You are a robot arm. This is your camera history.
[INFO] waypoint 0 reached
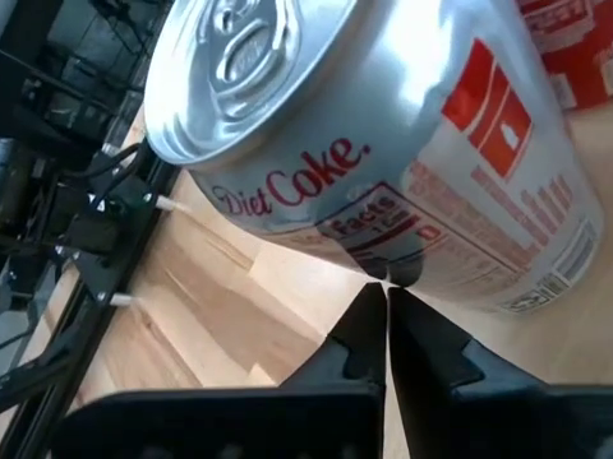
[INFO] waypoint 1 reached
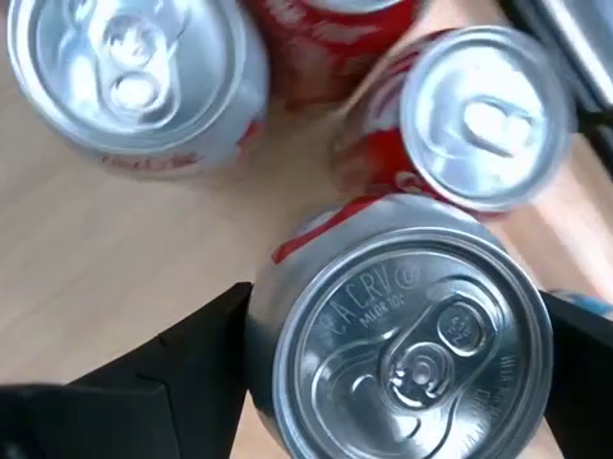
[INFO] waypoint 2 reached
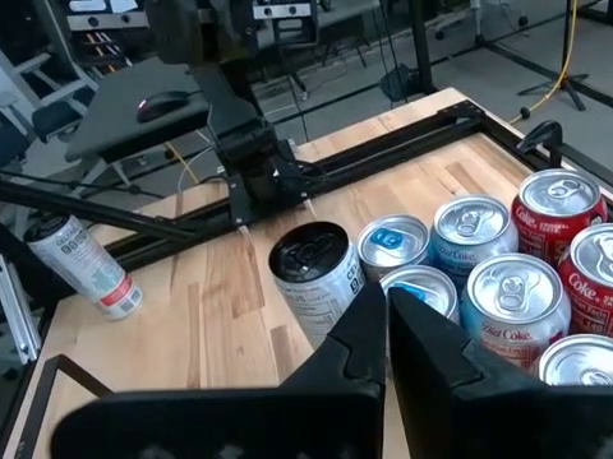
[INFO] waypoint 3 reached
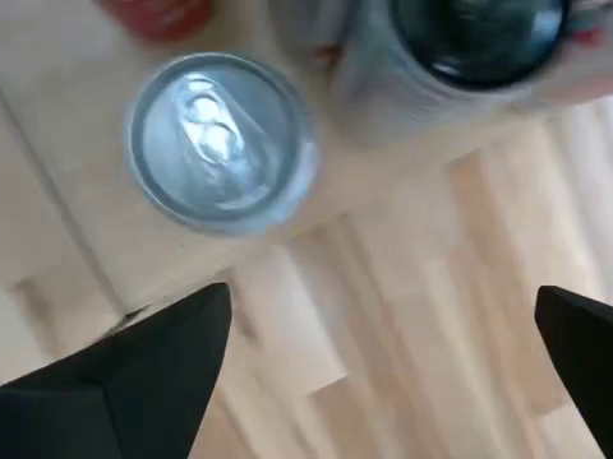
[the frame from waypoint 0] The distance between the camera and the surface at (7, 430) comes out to 19.8in.
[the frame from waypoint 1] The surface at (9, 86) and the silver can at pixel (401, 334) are 9.5in apart.
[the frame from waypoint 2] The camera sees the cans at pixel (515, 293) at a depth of 9.1in.
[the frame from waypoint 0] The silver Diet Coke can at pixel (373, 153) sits 2.4in from the camera.
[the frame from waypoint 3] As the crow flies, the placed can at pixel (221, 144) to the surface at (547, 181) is 10.9in.
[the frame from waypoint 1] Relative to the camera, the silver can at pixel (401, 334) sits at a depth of 3.0in.
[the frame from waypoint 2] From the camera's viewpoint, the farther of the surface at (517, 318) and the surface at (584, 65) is the surface at (584, 65).
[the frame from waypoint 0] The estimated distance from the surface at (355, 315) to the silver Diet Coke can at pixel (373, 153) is 1.4in.
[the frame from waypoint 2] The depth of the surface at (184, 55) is 11.4in.
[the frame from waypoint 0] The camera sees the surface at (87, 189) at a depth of 16.9in.
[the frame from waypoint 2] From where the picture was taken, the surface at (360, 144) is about 28.0in away.
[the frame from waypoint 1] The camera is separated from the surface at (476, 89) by 4.6in.
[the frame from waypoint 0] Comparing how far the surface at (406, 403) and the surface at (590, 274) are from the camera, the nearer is the surface at (406, 403).
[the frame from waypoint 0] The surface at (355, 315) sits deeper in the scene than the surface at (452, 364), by 0.8in.
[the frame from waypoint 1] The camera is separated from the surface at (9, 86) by 8.8in.
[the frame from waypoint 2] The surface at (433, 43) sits 126.2in from the camera.
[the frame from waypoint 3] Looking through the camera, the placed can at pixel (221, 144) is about 5.3in away.
